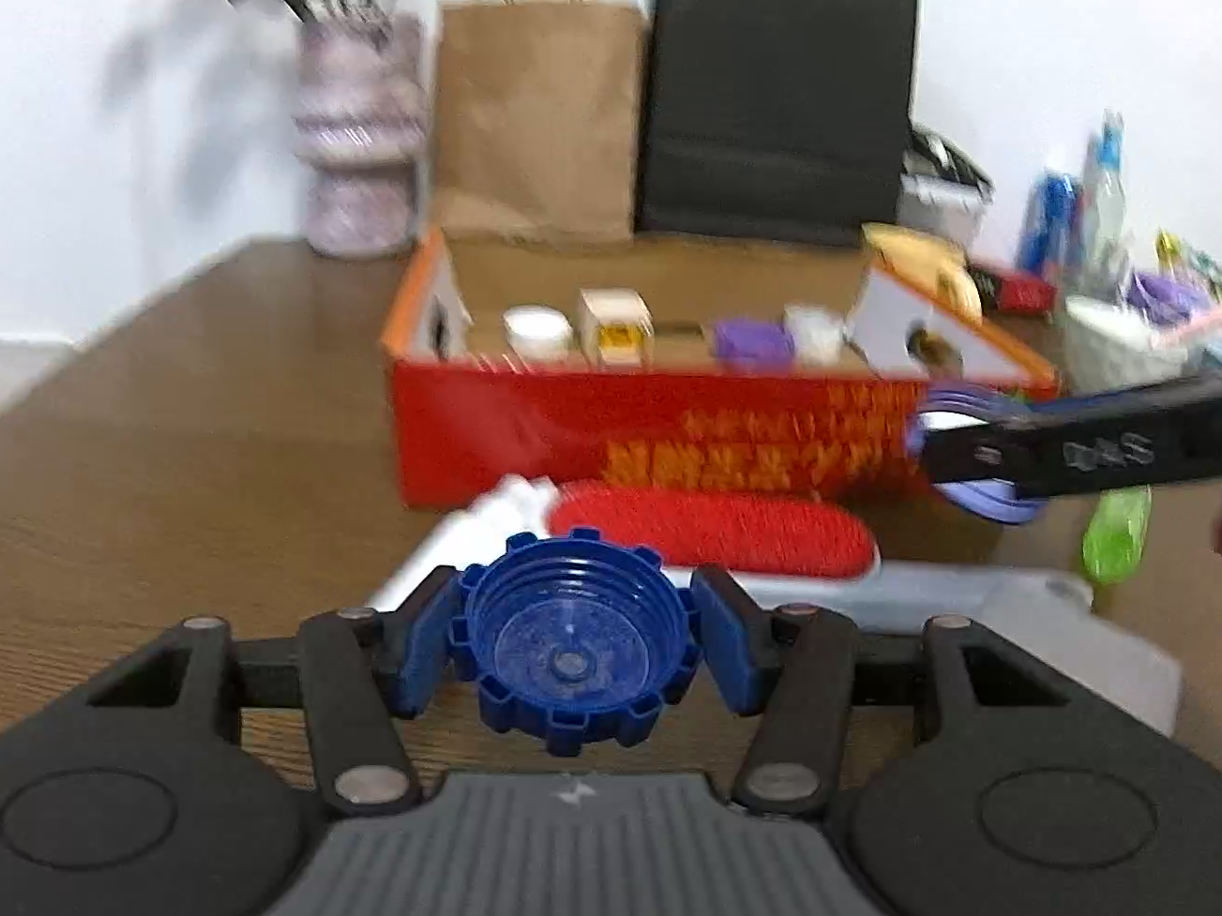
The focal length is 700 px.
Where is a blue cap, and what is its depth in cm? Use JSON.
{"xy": [575, 635], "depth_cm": 13.9}
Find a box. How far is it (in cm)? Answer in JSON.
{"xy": [481, 414], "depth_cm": 27.3}
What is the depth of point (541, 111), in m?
0.637
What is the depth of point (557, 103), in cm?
63.3
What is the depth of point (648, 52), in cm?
60.5
